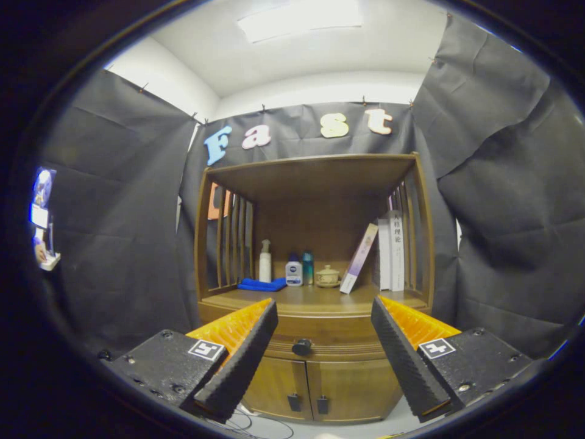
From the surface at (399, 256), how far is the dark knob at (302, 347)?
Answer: 37.9 cm
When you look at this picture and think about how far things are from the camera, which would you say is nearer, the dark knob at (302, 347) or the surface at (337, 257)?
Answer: The dark knob at (302, 347)
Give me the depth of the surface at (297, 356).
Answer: 32.9 cm
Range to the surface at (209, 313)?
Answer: 40.4 cm
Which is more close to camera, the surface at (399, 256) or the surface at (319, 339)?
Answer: The surface at (319, 339)
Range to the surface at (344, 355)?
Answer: 31.0 cm
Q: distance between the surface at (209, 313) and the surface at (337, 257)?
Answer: 53.6 cm
